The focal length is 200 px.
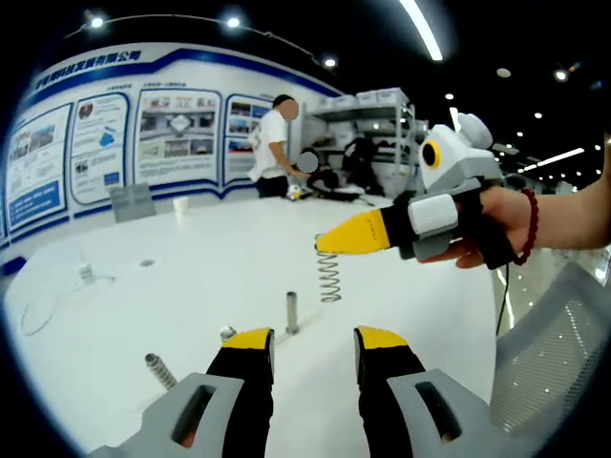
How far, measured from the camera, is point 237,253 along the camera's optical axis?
44.6cm

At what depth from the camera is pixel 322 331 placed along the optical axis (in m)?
0.233

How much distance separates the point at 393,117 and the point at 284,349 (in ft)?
9.293

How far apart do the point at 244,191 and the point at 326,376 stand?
8.023ft

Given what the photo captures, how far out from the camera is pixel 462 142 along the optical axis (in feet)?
0.409

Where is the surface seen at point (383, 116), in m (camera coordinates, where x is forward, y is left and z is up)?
(2.261, -0.979, 1.566)

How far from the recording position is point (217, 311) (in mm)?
251

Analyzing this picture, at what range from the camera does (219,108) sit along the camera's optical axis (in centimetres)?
176.9

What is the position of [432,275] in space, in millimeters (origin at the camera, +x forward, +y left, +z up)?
(367, -261, -88)

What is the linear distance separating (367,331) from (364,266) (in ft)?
1.071

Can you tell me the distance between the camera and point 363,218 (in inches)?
4.93

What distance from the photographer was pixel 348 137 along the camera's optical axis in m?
2.453

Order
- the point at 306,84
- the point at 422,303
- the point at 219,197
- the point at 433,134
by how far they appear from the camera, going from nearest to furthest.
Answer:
the point at 433,134 < the point at 422,303 < the point at 219,197 < the point at 306,84

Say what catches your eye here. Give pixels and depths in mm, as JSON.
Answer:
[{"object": "upright metal pin", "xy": [293, 311], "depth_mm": 216}]

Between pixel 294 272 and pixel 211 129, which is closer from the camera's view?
pixel 294 272

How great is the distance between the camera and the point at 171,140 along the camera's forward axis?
152.5cm

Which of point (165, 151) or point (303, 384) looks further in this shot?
point (165, 151)

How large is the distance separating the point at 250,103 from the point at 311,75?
1.275m
